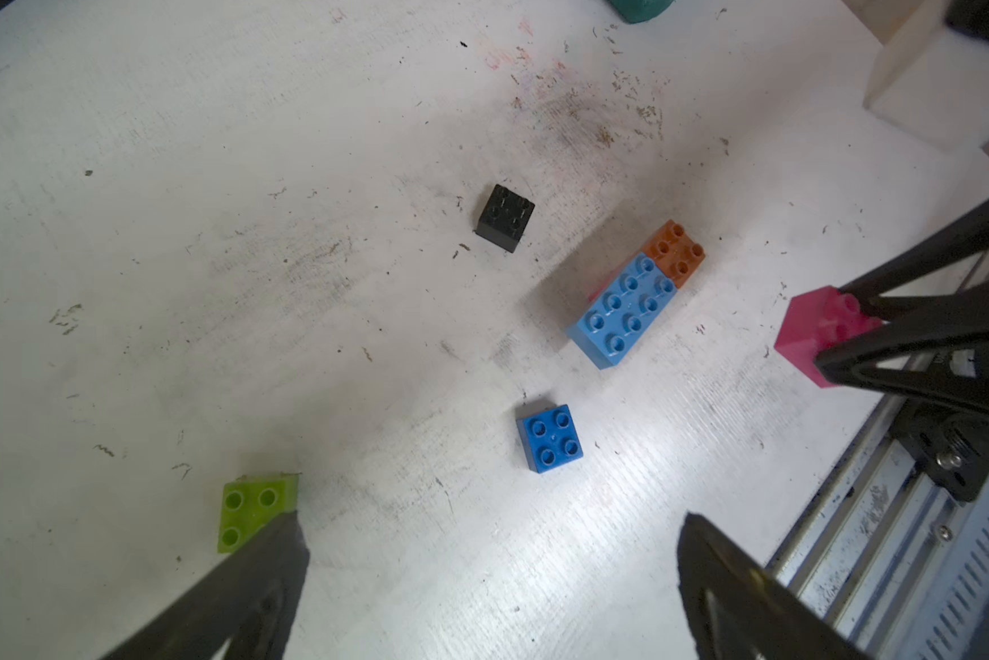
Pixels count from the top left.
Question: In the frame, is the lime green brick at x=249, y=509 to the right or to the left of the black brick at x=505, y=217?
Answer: Left

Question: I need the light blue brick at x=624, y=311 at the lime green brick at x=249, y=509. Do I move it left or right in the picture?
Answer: Left

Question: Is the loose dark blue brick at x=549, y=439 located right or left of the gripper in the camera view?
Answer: Right

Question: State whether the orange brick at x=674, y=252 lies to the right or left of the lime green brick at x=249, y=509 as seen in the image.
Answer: Right

